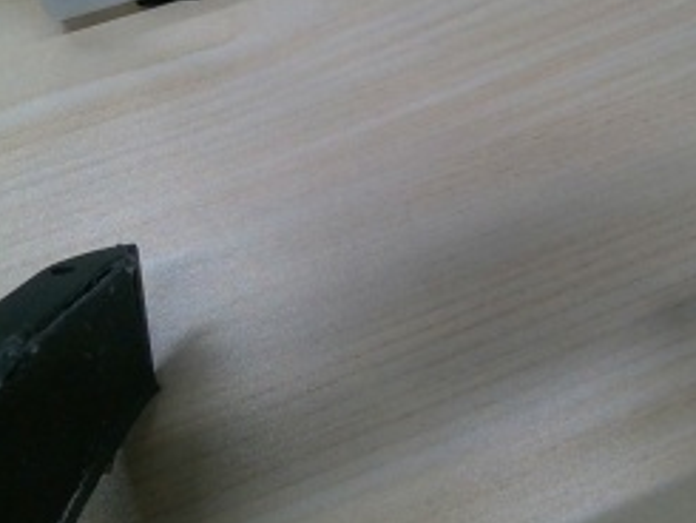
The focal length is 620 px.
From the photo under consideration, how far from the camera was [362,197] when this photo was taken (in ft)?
0.369

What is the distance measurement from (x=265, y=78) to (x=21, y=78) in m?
0.050

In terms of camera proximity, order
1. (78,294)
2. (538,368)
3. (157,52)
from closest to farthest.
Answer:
1. (78,294)
2. (538,368)
3. (157,52)

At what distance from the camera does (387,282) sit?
10.5 cm

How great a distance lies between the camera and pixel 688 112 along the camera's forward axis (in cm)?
11.7

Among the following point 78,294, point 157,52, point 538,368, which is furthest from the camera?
point 157,52

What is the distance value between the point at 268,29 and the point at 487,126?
0.167 feet

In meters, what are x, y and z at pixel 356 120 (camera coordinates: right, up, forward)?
(0.002, 0.028, 0.119)

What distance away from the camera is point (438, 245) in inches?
4.24

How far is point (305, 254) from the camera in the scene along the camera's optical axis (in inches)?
4.27

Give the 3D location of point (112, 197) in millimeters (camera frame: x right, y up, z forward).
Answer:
(-43, 12, 115)

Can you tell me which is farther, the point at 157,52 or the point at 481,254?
the point at 157,52

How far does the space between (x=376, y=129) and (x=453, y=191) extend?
20 mm

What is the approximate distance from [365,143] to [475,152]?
21mm

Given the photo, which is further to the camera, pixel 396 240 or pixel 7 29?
pixel 7 29

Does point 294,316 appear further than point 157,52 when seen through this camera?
No

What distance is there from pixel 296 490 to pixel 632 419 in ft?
0.172

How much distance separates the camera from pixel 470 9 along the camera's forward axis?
130mm

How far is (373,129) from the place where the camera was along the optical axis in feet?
0.388

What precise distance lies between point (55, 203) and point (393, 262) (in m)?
0.062

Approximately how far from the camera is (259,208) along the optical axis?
11.3 cm

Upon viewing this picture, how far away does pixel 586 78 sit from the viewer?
0.121m

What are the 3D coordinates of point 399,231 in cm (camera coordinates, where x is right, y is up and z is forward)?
(0.9, 0.5, 10.9)
